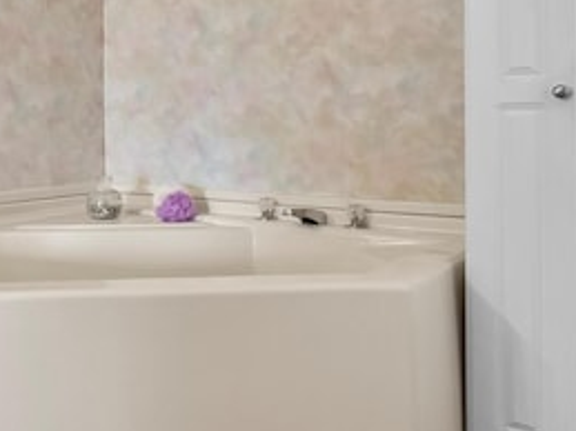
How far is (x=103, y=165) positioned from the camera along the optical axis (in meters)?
2.92

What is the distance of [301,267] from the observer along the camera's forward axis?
2.32 meters

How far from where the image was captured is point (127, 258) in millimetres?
2370

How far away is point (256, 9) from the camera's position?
2537 mm

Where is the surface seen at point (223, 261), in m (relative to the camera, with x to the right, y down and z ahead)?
(-0.23, 0.16, 2.41)

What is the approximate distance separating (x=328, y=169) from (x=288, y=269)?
0.38 metres

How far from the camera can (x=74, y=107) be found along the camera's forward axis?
2.73 meters

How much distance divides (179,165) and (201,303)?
1.39 m

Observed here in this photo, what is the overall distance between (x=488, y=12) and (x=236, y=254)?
110 cm

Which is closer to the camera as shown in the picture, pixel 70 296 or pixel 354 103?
pixel 70 296

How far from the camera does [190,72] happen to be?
269cm

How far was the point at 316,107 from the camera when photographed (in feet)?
8.10

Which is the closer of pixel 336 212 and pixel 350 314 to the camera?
pixel 350 314

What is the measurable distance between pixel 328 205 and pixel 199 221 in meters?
0.49

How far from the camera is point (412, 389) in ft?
5.21

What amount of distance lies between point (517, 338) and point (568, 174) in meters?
0.40

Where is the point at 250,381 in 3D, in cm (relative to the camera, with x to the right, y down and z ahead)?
(-9, 34, 148)

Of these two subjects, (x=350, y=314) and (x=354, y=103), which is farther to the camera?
(x=354, y=103)

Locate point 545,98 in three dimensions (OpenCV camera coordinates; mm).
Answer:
(558, -266, 1712)

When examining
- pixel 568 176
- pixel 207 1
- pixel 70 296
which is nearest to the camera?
pixel 70 296

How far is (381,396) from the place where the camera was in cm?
156

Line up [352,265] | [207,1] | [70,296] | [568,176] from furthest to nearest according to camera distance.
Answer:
[207,1] > [352,265] > [568,176] > [70,296]

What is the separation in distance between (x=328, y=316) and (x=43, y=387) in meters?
0.61
